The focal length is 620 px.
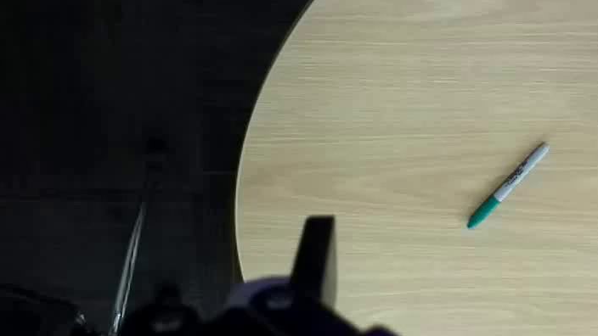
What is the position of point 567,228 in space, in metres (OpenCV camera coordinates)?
(0.330, 0.075, 0.730)

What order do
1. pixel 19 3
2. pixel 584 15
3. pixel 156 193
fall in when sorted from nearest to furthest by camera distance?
1. pixel 584 15
2. pixel 19 3
3. pixel 156 193

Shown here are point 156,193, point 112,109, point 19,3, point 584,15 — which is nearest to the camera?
point 584,15

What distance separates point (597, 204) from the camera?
28.10 inches

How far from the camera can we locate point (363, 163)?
2.272ft

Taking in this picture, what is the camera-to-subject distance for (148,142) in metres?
1.551

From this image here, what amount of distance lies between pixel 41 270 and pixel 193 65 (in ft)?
2.344

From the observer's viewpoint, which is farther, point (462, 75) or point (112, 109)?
point (112, 109)

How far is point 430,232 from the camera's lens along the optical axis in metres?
0.734

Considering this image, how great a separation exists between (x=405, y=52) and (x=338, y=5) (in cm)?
8.3

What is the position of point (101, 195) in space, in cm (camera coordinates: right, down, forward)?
(-48.0, 6.9, 162.1)

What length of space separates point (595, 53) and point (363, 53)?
0.246m

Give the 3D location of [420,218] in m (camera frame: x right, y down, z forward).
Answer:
(0.143, 0.060, 0.725)

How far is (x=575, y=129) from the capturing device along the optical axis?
66.7cm

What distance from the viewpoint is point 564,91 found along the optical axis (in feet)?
2.124

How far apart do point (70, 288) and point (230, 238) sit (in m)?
0.453

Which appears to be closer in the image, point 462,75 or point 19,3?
point 462,75

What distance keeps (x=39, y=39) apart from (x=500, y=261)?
44.31 inches

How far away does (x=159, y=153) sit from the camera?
1563 millimetres

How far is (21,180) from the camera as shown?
63.04 inches

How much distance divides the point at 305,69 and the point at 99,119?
0.993 metres

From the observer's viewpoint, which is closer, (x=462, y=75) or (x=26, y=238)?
(x=462, y=75)

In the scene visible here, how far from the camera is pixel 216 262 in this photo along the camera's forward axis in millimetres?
1723
